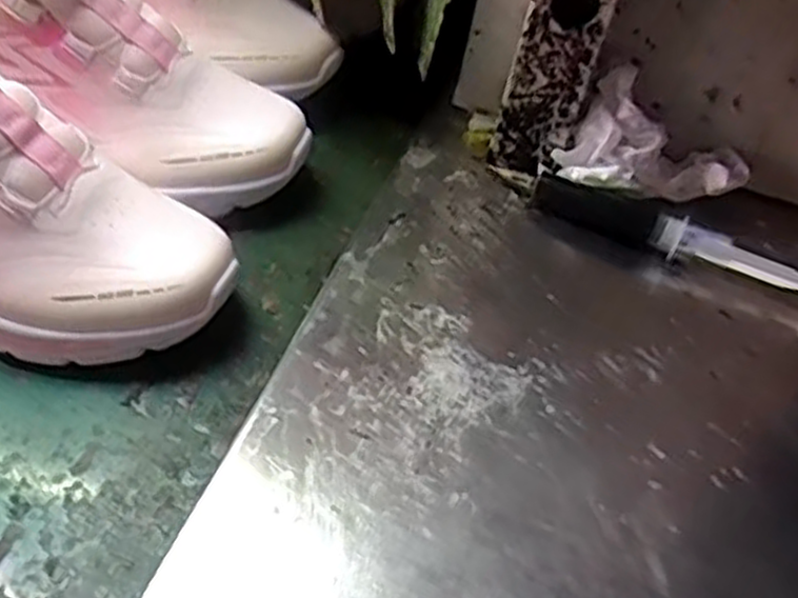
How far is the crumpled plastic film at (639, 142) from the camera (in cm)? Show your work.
Edges: (609, 70), (743, 186)
Actual size ~ 9.3 cm
Apparent size = sqrt((743 - 609)**2 + (186 - 70)**2) = 177 px
Focal length ~ 830 px
Distance = focal length * actual size / apparent size = 830 * 9.3 / 177 = 43.6 cm
